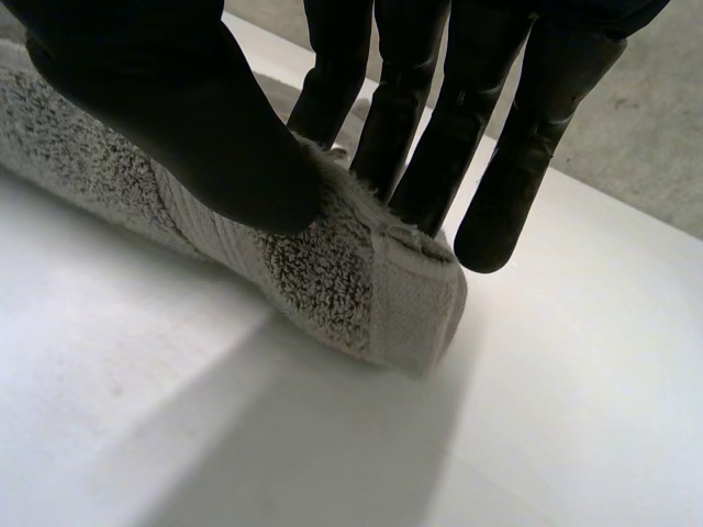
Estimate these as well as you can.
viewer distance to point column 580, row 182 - 581 mm
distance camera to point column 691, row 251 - 499 mm
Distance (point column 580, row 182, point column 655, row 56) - 163 mm
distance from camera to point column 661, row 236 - 508 mm
